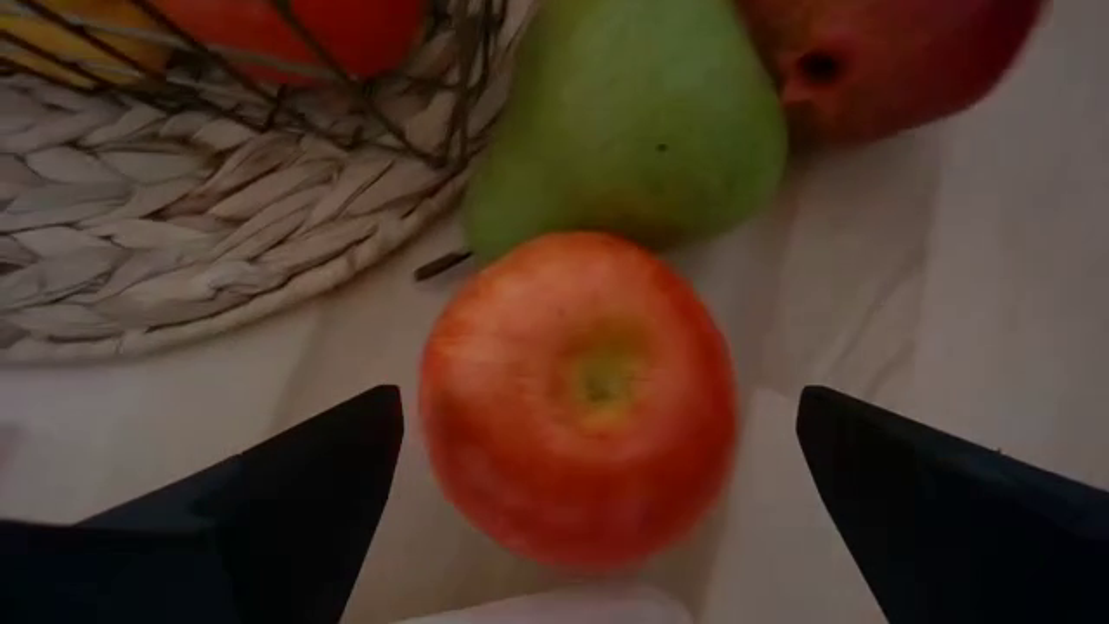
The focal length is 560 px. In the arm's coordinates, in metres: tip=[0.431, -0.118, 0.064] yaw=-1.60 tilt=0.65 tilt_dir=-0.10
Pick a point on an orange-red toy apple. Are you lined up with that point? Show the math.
Orange-red toy apple: at (581, 397)
Going straight down, the gripper lands at: (610, 414)
Error right in the picture ~ -0.006 m
Error up in the picture ~ 0.003 m
Picture right, in the arm's axes = (cos(yaw), sin(yaw)) = (cos(-1.60), sin(-1.60)) = (-0.029, -1.000)
Picture up, in the arm's axes = (-sin(yaw), cos(yaw)) = (1.000, -0.029)
Move = error right * picture right + error up * picture up = -0.006 * (-0.029, -1.000) + 0.003 * (1.000, -0.029) = (0.003, 0.006) m
New position = tip + move = (0.431, -0.118) + (0.003, 0.006) = (0.434, -0.112) m
Distance to move = sqrt(0.003**2 + 0.006**2) = 0.007 m
Lined up (within 0.02 m)? 0.007 < 0.02, so yes
